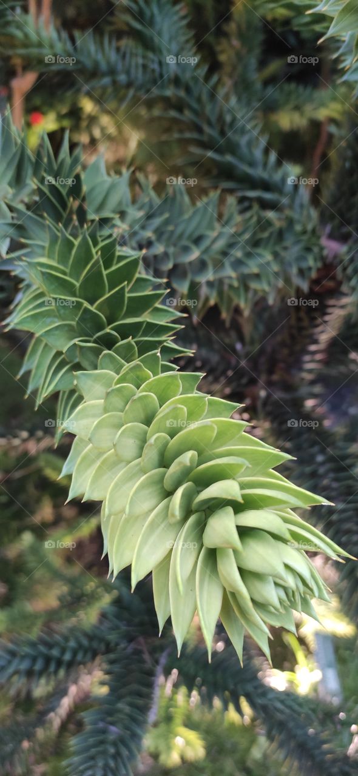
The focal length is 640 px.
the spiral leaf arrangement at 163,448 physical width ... 0.076 meters.
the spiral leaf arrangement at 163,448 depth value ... 0.264 meters.
